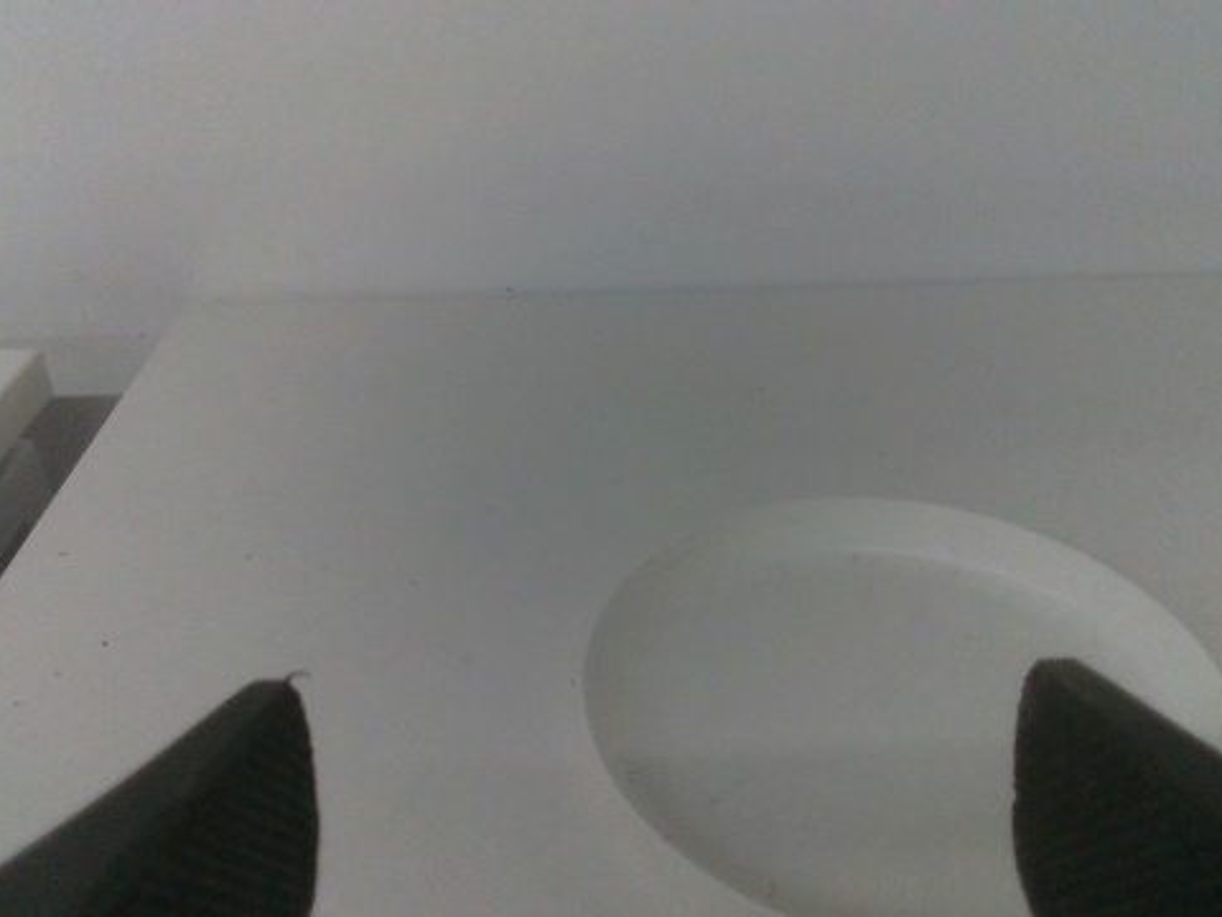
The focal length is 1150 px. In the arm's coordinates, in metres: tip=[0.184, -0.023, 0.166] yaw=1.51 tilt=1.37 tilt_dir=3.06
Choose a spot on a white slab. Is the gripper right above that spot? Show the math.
White slab: at (383, 482)
Where the gripper would land: below the picture
Offset right in the picture ≈ -0.096 m
Offset up in the picture ≈ 0.314 m
Picture right, in the arm's axes = (cos(yaw), sin(yaw)) = (cos(1.51), sin(1.51)) = (0.061, 0.998)
Picture up, in the arm's axes = (-sin(yaw), cos(yaw)) = (-0.998, 0.061)
Move = offset right × picture right + offset up × picture up = -0.096 × (0.061, 0.998) + 0.314 × (-0.998, 0.061) = (-0.319, -0.077) m
Goal = tip + move = (0.184, -0.023) + (-0.319, -0.077) = (-0.135, -0.100) m
Distance to move = √((-0.319)² + (-0.077)²) = 0.328 m
Lined up (within 0.02 m)? 0.328 ≥ 0.02, so no
